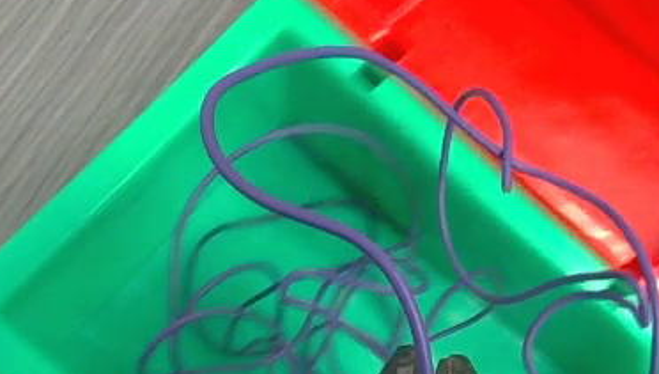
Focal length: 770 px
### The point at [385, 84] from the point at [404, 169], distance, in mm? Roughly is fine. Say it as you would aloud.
twenty-six millimetres

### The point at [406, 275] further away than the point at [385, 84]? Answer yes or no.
yes

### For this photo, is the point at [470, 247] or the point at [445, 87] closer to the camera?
the point at [470, 247]

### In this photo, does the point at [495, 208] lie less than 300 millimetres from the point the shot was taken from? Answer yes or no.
yes

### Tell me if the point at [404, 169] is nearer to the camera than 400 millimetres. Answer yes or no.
yes

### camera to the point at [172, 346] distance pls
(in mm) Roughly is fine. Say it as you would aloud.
two hundred fifty-seven millimetres

